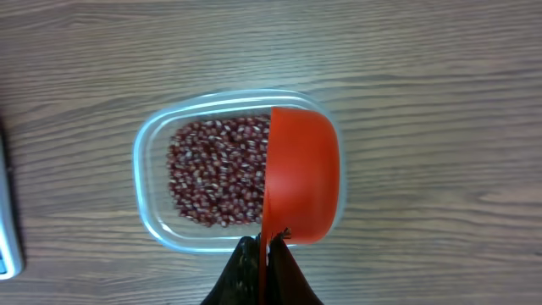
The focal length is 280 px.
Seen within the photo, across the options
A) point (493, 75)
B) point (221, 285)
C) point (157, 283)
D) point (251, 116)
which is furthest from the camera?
point (157, 283)

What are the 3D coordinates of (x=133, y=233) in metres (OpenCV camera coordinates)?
(-0.143, 0.087, 0.289)

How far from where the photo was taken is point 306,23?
0.265 m

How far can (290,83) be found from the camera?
26.8cm

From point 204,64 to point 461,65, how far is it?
246 millimetres

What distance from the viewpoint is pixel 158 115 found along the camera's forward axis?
203 millimetres

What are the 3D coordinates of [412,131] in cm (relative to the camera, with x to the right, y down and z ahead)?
(13.7, -1.9, 26.1)

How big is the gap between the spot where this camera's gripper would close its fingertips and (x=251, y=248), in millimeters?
15

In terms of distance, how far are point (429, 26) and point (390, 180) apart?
150mm

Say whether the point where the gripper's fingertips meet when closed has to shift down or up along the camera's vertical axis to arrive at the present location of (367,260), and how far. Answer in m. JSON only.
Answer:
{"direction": "down", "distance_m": 0.073}

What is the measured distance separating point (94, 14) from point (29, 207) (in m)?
0.219

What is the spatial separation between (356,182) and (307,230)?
17.9cm

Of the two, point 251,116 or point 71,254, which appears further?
point 71,254

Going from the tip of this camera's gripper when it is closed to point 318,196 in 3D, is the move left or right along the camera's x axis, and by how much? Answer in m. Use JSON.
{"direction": "right", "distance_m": 0.018}

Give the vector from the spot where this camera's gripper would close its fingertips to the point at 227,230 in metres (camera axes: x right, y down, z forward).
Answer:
(-0.035, 0.033, 0.138)

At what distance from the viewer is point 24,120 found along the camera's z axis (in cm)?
29.2

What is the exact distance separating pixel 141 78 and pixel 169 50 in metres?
0.041

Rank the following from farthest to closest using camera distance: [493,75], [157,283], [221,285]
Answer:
[157,283]
[493,75]
[221,285]

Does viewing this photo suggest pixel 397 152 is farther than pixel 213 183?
Yes

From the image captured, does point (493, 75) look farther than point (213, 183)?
Yes

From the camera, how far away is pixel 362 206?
26.8 cm

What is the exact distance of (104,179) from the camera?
0.947 ft

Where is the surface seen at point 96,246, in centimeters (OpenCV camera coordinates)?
(-18.5, 10.2, 29.3)

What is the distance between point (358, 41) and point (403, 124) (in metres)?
0.089

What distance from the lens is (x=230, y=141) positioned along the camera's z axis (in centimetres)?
23.1

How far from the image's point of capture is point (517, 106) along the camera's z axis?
25.3 centimetres

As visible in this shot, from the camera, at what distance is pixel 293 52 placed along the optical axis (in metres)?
0.267
